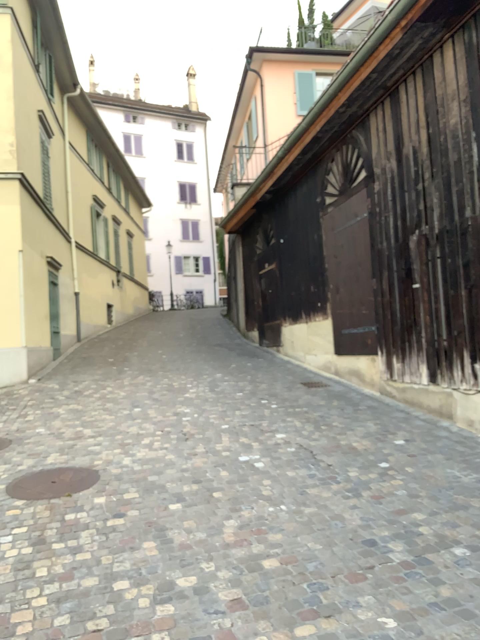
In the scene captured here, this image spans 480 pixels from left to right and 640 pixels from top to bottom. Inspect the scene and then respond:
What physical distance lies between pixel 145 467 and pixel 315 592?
2393mm

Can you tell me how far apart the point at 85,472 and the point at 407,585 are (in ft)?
9.56

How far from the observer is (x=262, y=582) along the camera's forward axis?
2.83 meters

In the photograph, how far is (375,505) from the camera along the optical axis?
3773 millimetres

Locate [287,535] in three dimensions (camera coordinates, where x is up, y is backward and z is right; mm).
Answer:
(-1349, -3352, 289)

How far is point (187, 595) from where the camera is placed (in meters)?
2.75

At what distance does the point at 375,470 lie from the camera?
4.50 meters

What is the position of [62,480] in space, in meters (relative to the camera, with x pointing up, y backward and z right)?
(-1.35, -4.49, -1.49)

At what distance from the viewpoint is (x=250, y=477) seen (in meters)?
4.41

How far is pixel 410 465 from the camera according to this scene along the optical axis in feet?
15.1

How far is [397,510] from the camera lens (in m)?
3.68

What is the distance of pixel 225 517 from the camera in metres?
3.65

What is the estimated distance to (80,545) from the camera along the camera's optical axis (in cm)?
332

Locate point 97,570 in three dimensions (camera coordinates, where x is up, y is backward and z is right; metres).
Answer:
(-1.41, -3.02, -0.80)
